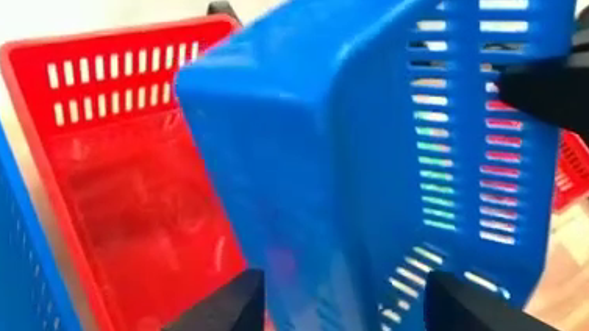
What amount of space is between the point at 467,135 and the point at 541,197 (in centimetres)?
3.3

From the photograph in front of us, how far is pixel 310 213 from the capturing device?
95mm

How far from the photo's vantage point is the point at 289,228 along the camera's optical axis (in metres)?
0.10

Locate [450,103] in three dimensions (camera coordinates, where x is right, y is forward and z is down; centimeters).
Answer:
(5.3, 17.2, -2.1)

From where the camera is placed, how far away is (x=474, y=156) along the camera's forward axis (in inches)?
7.02

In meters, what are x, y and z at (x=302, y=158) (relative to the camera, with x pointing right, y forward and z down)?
(0.001, 0.088, -0.001)

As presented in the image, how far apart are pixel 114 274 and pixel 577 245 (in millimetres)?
524

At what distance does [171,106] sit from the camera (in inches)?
11.33

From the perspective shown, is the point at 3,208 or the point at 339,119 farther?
the point at 3,208

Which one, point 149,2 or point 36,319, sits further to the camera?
point 149,2

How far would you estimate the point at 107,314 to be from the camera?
179 mm

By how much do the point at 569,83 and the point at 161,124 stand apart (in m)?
0.21

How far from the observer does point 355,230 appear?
92mm

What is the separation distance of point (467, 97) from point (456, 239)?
60mm

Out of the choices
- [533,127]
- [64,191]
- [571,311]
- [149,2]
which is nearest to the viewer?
[533,127]

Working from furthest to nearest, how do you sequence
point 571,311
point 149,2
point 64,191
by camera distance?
point 149,2, point 571,311, point 64,191

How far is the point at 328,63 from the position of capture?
83mm

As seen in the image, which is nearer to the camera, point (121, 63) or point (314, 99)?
point (314, 99)

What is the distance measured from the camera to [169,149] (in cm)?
28.0

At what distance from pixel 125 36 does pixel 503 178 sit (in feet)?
0.58

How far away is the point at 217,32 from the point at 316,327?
0.614 ft

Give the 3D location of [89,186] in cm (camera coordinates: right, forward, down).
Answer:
(-10.2, 25.5, 1.1)

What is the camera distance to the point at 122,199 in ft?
0.84
